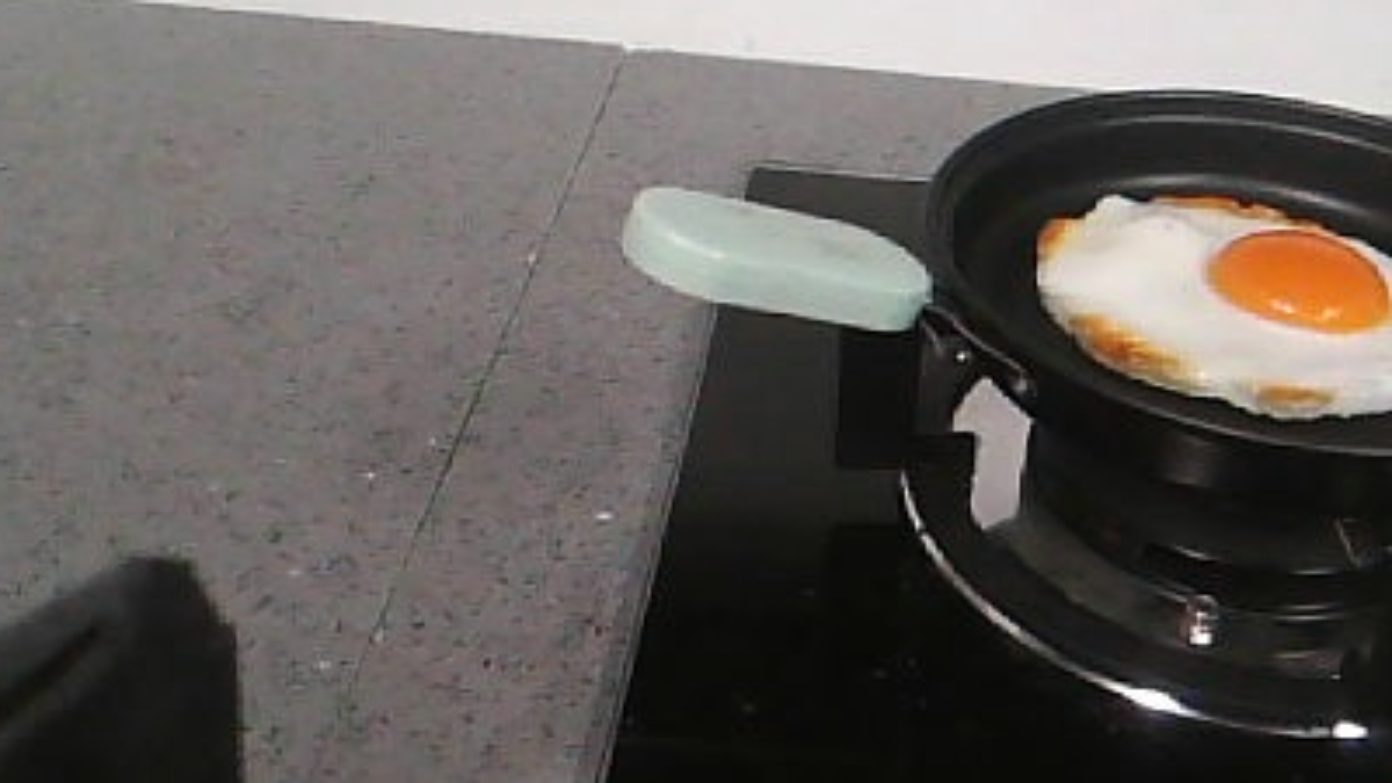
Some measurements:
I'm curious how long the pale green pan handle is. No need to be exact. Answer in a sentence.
It comes to about 6 centimetres.
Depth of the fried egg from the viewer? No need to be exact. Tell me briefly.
Maybe 40 centimetres.
